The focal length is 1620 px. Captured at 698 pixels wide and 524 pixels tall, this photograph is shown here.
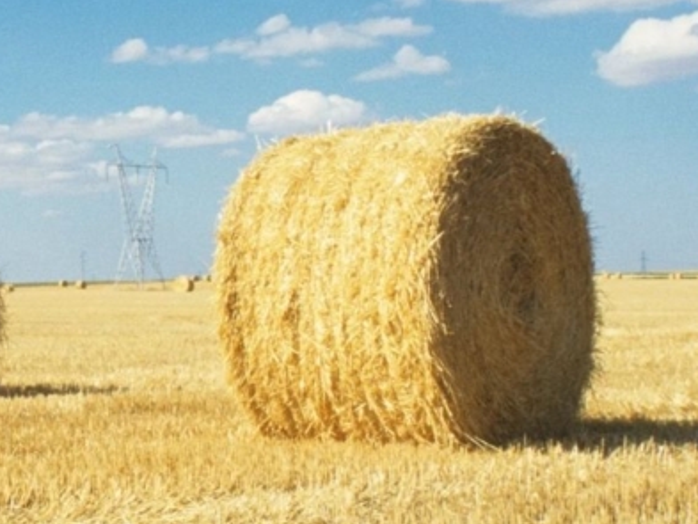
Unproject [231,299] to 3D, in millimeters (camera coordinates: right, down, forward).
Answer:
(-609, 193, 8484)

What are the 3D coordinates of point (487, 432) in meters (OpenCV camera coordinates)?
(0.66, 0.84, 8.27)

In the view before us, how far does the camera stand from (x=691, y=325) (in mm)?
22453

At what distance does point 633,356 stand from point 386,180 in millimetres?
8059

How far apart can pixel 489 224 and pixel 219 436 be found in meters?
1.70

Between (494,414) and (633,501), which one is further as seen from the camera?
(494,414)

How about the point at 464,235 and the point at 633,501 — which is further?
the point at 464,235

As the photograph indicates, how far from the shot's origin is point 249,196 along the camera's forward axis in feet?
27.9

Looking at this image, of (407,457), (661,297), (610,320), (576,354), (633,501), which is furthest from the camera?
(661,297)

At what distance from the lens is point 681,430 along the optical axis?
8970 mm

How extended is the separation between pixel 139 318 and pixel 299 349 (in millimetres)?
18354

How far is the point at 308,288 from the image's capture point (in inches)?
323

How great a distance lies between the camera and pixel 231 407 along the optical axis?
9827mm

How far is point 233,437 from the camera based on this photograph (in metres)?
8.12

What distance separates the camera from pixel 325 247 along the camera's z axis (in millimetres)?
8123

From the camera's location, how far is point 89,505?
572 cm

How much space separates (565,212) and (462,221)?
44.7 inches

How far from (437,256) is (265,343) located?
38.4 inches

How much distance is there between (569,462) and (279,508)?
1.93m

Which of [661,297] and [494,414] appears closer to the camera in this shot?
[494,414]

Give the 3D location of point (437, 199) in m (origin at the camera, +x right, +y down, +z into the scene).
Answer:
(0.40, -0.30, 8.01)

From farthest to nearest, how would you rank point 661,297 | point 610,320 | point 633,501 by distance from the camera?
point 661,297, point 610,320, point 633,501

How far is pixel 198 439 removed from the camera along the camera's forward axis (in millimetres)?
7910
